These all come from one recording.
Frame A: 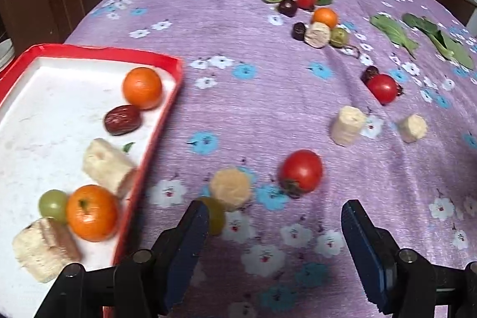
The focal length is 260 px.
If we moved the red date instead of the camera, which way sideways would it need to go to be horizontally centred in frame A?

right

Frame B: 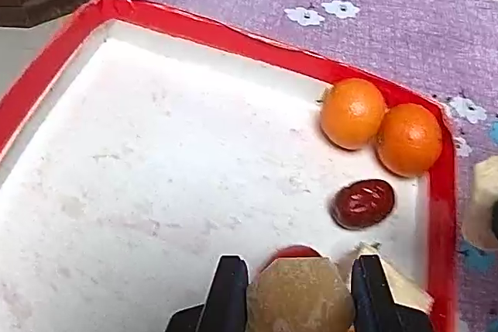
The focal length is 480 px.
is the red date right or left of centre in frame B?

right

